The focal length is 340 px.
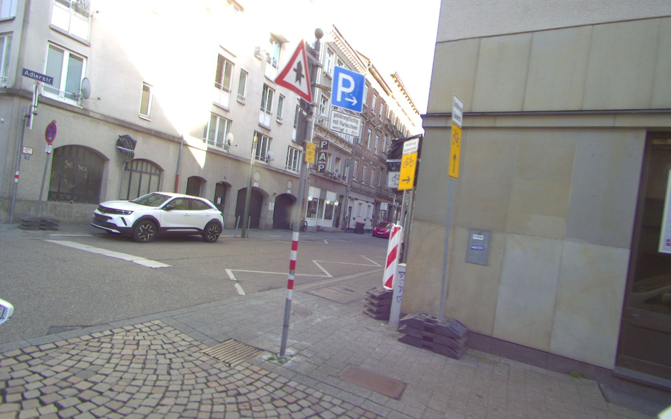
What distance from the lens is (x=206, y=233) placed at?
40.3 ft

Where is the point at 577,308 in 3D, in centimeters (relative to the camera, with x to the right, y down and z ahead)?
(275, 99, 395)

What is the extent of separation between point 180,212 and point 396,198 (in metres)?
36.0

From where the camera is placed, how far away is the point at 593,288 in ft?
12.7

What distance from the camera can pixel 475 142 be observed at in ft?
14.9

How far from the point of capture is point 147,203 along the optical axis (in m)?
10.7

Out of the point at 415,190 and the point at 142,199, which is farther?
the point at 142,199

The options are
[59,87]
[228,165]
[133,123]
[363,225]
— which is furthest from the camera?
[363,225]

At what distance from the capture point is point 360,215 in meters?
34.5

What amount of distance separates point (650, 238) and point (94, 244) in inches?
425

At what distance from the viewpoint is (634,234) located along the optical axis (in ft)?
12.3

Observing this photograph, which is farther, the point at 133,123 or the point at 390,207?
the point at 390,207

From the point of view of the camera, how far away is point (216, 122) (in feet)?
53.9

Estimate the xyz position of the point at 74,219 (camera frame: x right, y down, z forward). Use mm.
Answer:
(-8622, 22, 11341)

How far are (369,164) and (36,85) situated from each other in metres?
28.3

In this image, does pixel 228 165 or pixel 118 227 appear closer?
pixel 118 227

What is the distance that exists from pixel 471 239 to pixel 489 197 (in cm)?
56

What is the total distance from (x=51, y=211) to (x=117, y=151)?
288cm

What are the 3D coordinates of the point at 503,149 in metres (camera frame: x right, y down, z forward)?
(2.12, -0.85, 4.39)

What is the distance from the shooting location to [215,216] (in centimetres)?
1255

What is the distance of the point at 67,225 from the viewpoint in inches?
431

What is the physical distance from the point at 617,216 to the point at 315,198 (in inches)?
889

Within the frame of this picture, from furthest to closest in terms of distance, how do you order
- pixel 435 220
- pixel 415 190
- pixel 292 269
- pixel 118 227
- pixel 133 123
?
pixel 133 123 → pixel 118 227 → pixel 292 269 → pixel 415 190 → pixel 435 220
